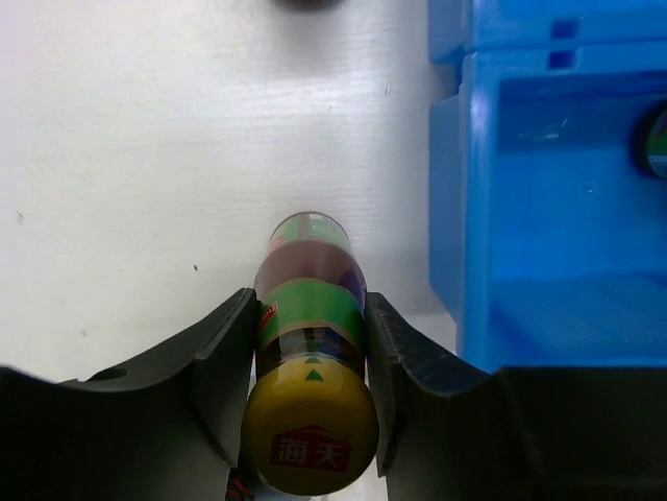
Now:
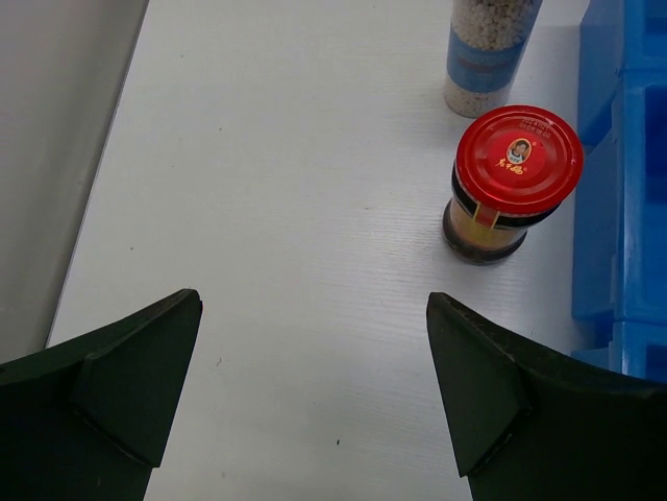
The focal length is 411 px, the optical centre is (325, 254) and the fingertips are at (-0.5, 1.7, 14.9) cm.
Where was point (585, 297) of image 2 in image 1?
[440, 31]
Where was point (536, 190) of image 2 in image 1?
out of view
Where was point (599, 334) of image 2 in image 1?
[458, 77]
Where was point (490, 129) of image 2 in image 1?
out of view
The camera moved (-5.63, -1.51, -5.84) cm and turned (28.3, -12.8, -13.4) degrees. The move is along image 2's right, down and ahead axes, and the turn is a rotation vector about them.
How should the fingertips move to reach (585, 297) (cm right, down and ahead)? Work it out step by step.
Same point in image 1: (440, 31)
Lens distortion: small, but the shift is too small to rely on once the turn is undone
Depth by eye ~ 29.6 cm
Right of the camera ~ 19.0 cm
Down from the camera ~ 3.2 cm
From the fingertips = (right, down, depth) - fingertips = (19.0, 3.2, 29.6) - (-0.5, 1.7, 14.9) = (19.5, 1.5, 14.7) cm
Between the fingers? no
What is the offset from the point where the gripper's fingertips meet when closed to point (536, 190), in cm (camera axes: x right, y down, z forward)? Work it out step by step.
Same point in image 1: out of view, so can't triangulate
Depth by eye ~ 21.8 cm
Right of the camera = (x - centre x) * depth / focal length = (536 - 325) * 21.8 / 411 = 11.2 cm
Down from the camera = (y - centre y) * depth / focal length = (190 - 254) * 21.8 / 411 = -3.4 cm
From the fingertips = (right, down, depth) - fingertips = (11.2, -3.4, 21.8) - (-0.5, 1.7, 14.9) = (11.7, -5.1, 6.9) cm
Between the fingers? no
